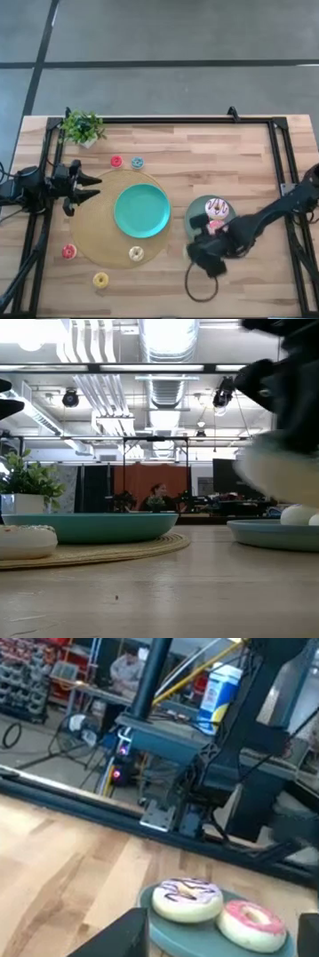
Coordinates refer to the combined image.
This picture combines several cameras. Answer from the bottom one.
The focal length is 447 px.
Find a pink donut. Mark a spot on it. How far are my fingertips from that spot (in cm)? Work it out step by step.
Where the fingertips would meet: at (230, 932), depth ≈ 11.0 cm
Pink donut: at (253, 924), depth ≈ 48.4 cm
Ahead = object depth - fingertip depth = 48.4 - 11.0 = 37.4 cm
Right of the fingertips ≈ 5.9 cm
Down from the fingertips ≈ 5.8 cm
Total distance = sqrt(ahead^2 + right^2 + down^2) = sqrt(37.4^2 + 5.9^2 + 5.8^2) = 38.3 cm
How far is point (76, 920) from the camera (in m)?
0.449
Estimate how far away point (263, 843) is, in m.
0.970
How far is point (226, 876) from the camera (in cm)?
70.4
